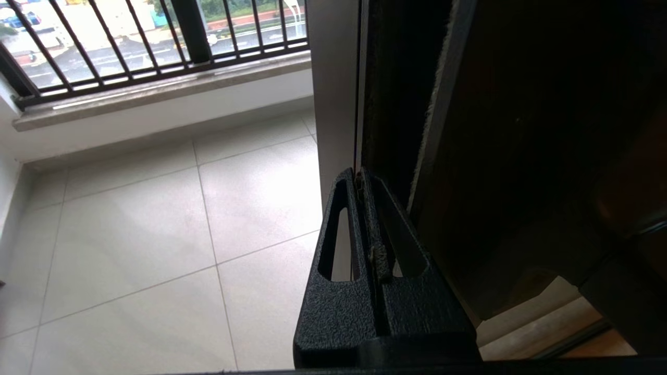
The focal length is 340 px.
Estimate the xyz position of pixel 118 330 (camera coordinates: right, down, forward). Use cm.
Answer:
(-72.8, 48.6, 113.5)

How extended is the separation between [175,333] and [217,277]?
0.762 feet

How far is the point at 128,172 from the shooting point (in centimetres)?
163.4

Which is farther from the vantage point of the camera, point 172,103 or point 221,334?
point 172,103

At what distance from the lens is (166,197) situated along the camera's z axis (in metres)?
1.541

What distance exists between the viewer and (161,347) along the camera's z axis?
3.639 feet

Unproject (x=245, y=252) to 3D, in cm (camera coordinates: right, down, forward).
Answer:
(-35.0, 26.2, 136.4)

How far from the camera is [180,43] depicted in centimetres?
162.6

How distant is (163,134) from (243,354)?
48.08 inches

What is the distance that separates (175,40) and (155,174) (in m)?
0.653

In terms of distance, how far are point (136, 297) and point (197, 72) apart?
3.752 feet

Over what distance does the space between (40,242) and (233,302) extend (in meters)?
0.873

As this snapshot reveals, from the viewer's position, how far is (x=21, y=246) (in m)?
1.358

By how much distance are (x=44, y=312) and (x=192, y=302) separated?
504 mm

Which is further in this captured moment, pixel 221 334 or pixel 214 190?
pixel 214 190

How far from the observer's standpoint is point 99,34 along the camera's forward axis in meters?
1.472

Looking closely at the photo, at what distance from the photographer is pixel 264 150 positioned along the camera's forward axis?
1.787 meters

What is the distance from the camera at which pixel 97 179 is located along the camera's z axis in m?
1.602

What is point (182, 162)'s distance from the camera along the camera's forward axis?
1.690 m

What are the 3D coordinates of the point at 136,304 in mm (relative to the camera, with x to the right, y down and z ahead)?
(-707, 421, 1205)
